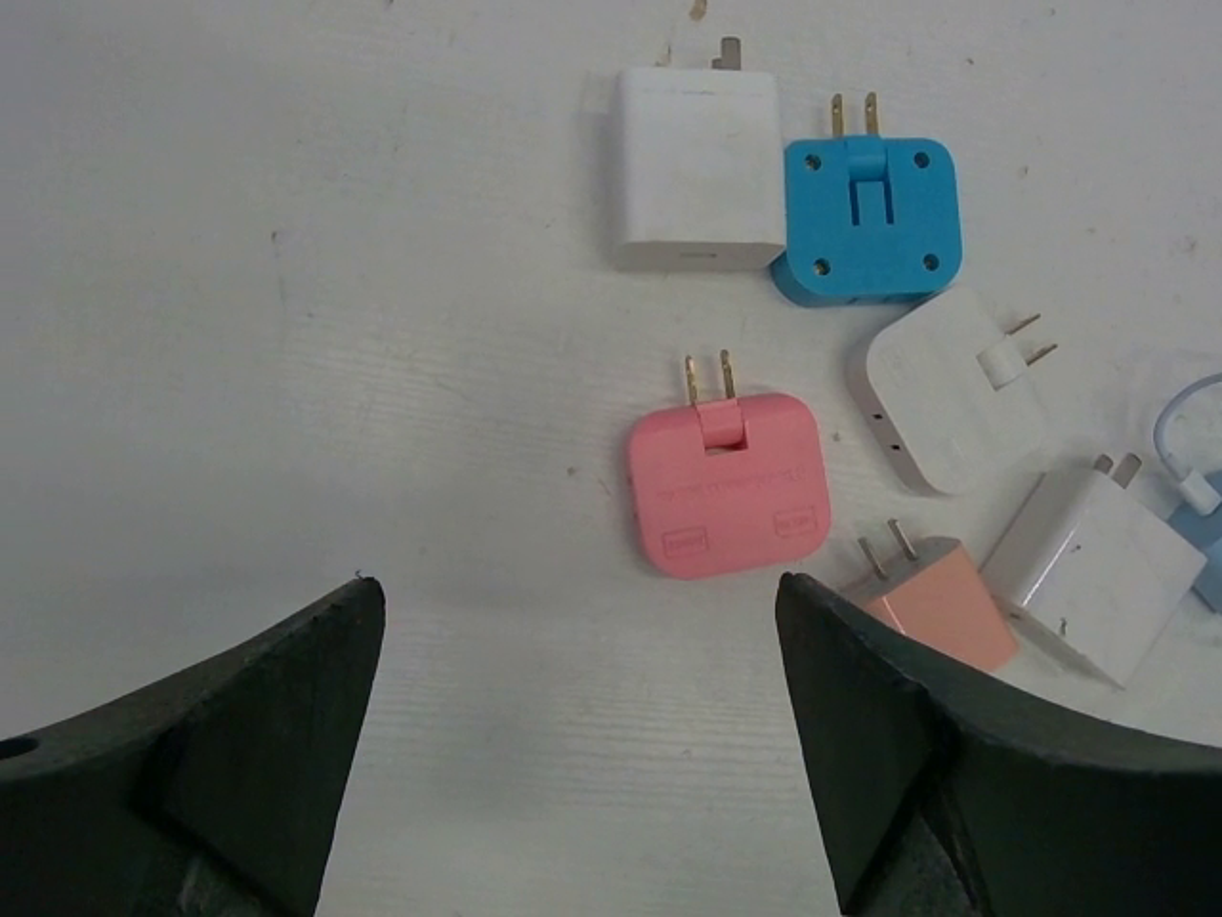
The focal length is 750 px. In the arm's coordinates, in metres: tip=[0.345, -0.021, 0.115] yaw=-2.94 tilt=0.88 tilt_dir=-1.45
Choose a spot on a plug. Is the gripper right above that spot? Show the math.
Plug: at (871, 201)
Spot straight below the gripper: (563, 549)
Offset right in the picture: about 0.104 m
Offset up in the picture: about 0.118 m
Picture right, in the arm's axes = (cos(yaw), sin(yaw)) = (cos(-2.94), sin(-2.94)) = (-0.980, -0.200)
Picture up, in the arm's axes = (-sin(yaw), cos(yaw)) = (0.200, -0.980)
Move = offset right * picture right + offset up * picture up = 0.104 * (-0.980, -0.200) + 0.118 * (0.200, -0.980) = (-0.078, -0.136) m
Goal = tip + move = (0.345, -0.021) + (-0.078, -0.136) = (0.267, -0.157) m
Length of the move = sqrt((-0.078)^2 + (-0.136)^2) = 0.157 m
Lined up (within 0.02 m)? 0.157 >= 0.02, so no
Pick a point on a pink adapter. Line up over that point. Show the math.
Pink adapter: at (728, 476)
Spot straight below the gripper: (563, 549)
Offset right in the picture: about 0.053 m
Offset up in the picture: about 0.024 m
Picture right, in the arm's axes = (cos(yaw), sin(yaw)) = (cos(-2.94), sin(-2.94)) = (-0.980, -0.200)
Picture up, in the arm's axes = (-sin(yaw), cos(yaw)) = (0.200, -0.980)
Move = offset right * picture right + offset up * picture up = 0.053 * (-0.980, -0.200) + 0.024 * (0.200, -0.980) = (-0.047, -0.034) m
Goal = tip + move = (0.345, -0.021) + (-0.047, -0.034) = (0.298, -0.055) m
Length of the move = sqrt((-0.047)^2 + (-0.034)^2) = 0.058 m
Lined up already (within 0.02 m)? 0.058 >= 0.02, so no
